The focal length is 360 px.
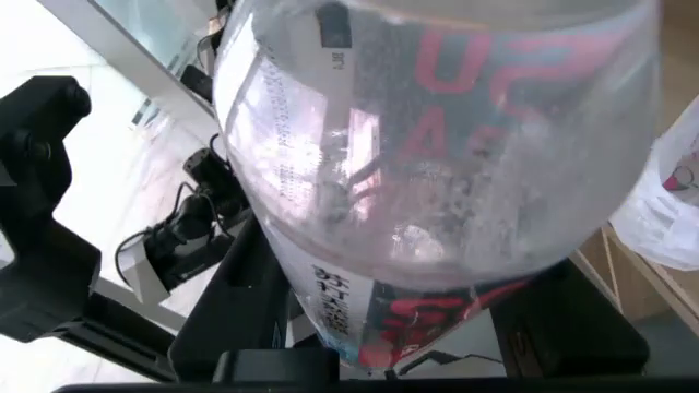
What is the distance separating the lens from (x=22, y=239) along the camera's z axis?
0.840 ft

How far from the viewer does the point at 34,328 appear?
0.961ft

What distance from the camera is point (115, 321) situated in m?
0.341

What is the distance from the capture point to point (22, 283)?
0.870ft

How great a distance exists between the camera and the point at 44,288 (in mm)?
276

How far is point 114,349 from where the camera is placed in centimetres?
34.7

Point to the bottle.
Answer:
[437,164]

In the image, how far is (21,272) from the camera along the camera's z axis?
261mm

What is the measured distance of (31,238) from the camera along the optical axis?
0.264 m
